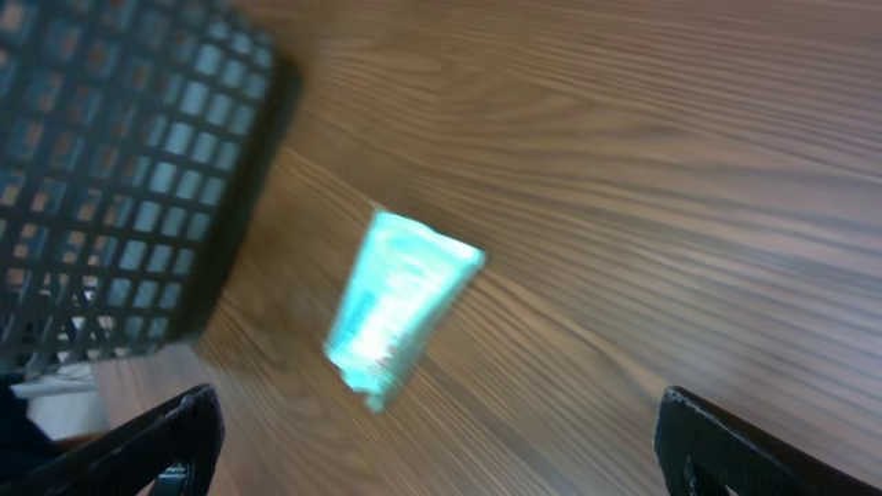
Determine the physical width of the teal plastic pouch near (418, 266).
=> About 6.6 cm.
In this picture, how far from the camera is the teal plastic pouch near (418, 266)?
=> About 29.3 cm.
